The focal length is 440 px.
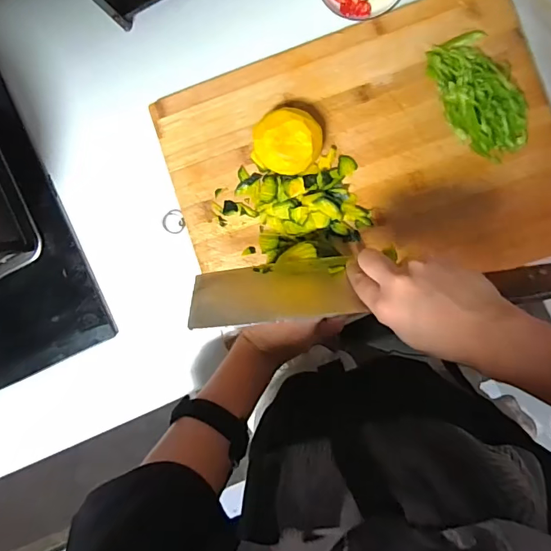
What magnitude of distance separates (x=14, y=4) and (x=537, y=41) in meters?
0.625

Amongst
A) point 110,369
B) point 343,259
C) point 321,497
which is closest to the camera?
point 321,497

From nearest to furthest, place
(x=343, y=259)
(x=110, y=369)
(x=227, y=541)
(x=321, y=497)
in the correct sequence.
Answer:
(x=227, y=541) < (x=321, y=497) < (x=343, y=259) < (x=110, y=369)

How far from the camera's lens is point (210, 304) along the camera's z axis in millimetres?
402

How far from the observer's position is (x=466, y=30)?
45.1 centimetres

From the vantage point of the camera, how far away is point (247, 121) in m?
0.485

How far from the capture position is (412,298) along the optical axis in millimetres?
342

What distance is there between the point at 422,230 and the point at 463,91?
152mm

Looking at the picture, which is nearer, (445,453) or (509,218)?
(445,453)

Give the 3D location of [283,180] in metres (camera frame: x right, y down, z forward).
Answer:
(0.008, -0.111, 0.478)

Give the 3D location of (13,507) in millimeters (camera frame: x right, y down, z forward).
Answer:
(-910, 771, 1615)

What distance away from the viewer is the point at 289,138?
0.437 metres

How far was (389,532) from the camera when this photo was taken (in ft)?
0.905

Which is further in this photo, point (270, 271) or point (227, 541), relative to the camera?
point (270, 271)

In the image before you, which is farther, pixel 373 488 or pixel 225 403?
pixel 225 403

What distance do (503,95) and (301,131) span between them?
0.213 metres

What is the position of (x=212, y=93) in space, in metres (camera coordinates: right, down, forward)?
(-0.074, -0.217, 0.482)

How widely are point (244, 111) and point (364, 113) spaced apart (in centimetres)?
13.5

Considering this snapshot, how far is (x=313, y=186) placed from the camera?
0.480m

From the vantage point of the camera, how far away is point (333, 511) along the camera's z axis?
377 mm

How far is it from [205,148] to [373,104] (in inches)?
7.69

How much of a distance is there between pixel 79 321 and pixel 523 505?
47.7 cm

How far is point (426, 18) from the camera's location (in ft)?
1.462
